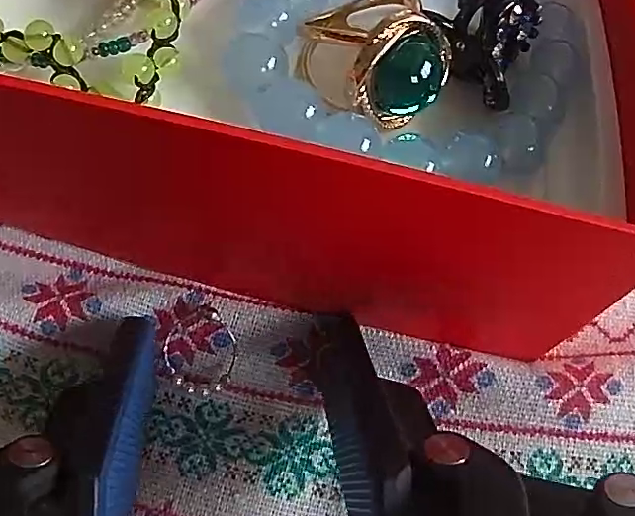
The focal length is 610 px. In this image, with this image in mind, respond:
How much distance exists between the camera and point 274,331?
0.123m

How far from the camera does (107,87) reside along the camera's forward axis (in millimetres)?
99

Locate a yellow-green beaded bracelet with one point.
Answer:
(62,19)

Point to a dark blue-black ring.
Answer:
[498,35]

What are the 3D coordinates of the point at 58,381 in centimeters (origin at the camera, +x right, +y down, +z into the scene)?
(-5.0, 2.6, 11.1)

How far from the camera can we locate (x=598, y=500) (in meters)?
0.073

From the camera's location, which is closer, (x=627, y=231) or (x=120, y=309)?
(x=627, y=231)

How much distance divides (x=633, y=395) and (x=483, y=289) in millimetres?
52

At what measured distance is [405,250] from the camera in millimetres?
95

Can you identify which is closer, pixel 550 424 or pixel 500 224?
pixel 500 224

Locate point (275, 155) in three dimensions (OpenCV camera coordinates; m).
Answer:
(-0.006, -0.014, 0.080)

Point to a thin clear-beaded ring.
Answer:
[197,351]

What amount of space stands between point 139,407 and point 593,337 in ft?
0.327

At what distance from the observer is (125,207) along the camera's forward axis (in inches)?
4.08

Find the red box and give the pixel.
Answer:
(161, 196)

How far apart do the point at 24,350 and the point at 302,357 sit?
0.057 m

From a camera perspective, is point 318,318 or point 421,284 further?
point 318,318

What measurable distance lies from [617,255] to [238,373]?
7.3 centimetres

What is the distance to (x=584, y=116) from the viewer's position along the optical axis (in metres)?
0.106

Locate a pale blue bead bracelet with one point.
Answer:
[290,8]

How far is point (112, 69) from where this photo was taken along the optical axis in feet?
0.329

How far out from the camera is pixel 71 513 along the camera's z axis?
68 mm

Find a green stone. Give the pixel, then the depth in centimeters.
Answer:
[384,59], 9.9 centimeters
